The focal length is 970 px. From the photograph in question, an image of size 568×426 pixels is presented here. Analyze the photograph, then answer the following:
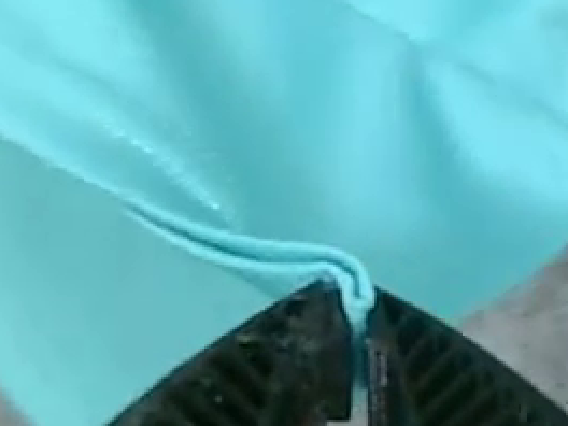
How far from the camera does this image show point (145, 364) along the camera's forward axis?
0.823ft

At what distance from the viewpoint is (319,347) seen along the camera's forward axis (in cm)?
12.1

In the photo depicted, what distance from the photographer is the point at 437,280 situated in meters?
0.233

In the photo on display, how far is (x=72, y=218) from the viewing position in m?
0.243

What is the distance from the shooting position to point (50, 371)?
25.3 cm

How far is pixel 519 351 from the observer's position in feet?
0.900

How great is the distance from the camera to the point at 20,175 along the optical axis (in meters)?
0.241

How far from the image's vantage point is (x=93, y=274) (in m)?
0.246
